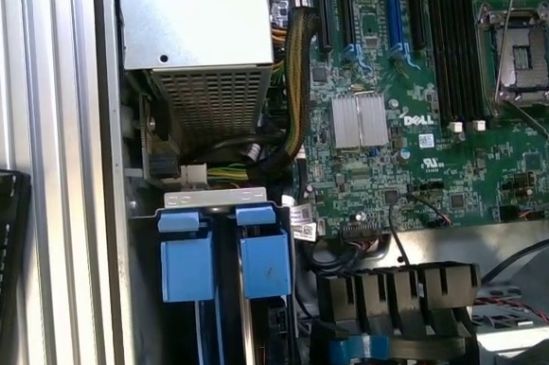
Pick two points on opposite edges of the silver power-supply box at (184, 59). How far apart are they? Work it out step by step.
Actual span ≈ 6.0 cm
Endpoints: (124, 63), (271, 54)
Apparent span = √((271 − 124)² + (63 − 54)²) = 147 px
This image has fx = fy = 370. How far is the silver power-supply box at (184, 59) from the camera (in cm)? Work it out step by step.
Distance = focal length × actual span / apparent span = 370 × 6.0 / 147 = 15.1 cm
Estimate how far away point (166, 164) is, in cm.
17.4
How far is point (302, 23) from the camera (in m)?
0.225
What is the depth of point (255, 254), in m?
0.160
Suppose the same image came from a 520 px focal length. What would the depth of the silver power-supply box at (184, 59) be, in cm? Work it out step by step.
Distance = focal length × actual span / apparent span = 520 × 6.0 / 147 = 21.2 cm
